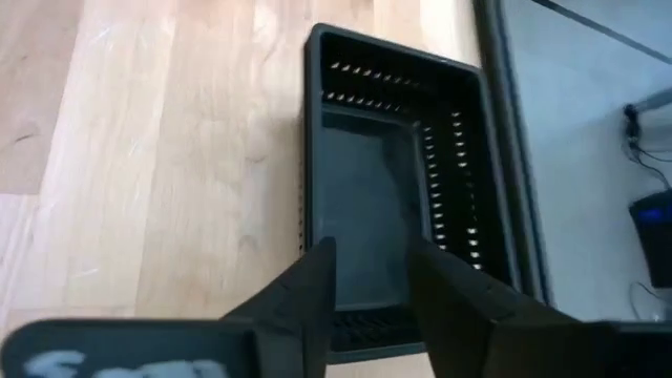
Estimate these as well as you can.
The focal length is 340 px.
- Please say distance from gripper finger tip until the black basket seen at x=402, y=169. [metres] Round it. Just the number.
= 0.14
